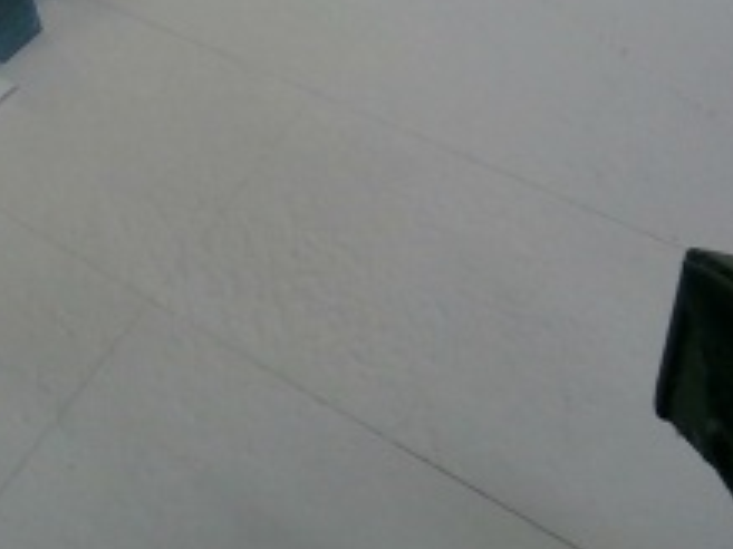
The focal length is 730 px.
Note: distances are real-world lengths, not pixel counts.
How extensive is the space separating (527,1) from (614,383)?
146 mm

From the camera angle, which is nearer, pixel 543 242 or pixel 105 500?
pixel 105 500

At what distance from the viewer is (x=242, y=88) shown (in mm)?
241

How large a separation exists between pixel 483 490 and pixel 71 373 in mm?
107

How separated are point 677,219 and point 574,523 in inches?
3.84

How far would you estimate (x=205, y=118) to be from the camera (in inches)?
9.16

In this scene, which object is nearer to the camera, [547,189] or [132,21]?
[547,189]

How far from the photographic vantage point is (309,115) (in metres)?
0.237

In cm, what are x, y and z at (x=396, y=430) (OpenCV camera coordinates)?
(0.7, 3.9, 18.8)

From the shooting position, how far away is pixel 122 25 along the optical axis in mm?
252

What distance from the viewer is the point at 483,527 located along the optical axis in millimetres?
179

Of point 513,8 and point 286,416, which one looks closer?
point 286,416

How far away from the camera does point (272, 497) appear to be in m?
0.176

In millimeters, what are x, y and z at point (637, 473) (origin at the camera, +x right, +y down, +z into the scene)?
(63, 47, 190)

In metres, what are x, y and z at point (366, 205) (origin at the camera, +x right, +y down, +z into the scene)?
(-0.001, -0.021, 0.221)

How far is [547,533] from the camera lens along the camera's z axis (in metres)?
0.180

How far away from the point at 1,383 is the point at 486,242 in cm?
14.1

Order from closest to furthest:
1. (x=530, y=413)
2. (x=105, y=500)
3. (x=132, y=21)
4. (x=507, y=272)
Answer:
(x=105, y=500) → (x=530, y=413) → (x=507, y=272) → (x=132, y=21)

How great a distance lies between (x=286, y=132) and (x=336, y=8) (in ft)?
0.204

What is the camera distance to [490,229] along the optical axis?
0.222 meters

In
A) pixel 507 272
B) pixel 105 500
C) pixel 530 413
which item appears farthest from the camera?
pixel 507 272

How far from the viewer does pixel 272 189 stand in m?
0.221

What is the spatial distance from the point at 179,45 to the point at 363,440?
152 mm
